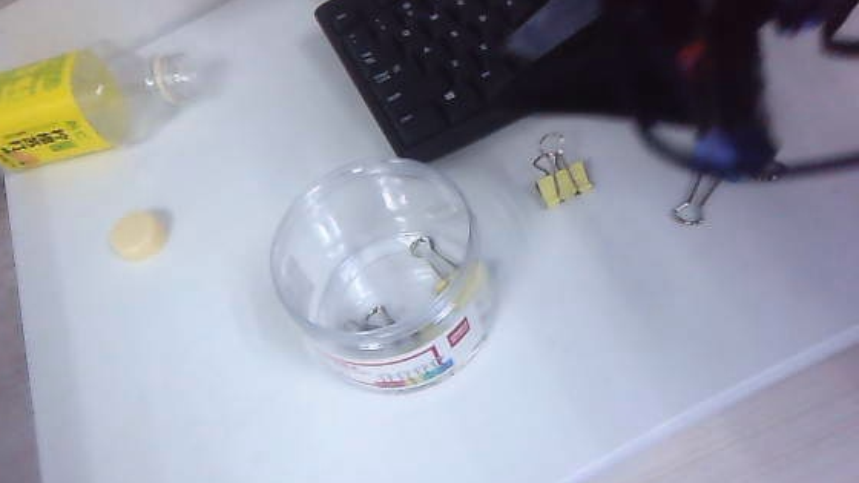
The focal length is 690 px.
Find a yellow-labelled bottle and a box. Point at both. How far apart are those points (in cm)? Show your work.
Yellow-labelled bottle: at (63, 101), depth ≈ 46.2 cm
Box: at (382, 270), depth ≈ 39.2 cm
Offset across the image ≈ 24.0 cm
Depth offset = 46.2 − 39.2 = 7.0 cm
Total distance = √(offset across the image² + depth offset²) = √(24.0² + 7.0²) = 25.0 cm
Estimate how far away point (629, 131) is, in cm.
39.0
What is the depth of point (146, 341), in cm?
41.6
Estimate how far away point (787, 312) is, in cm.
32.1
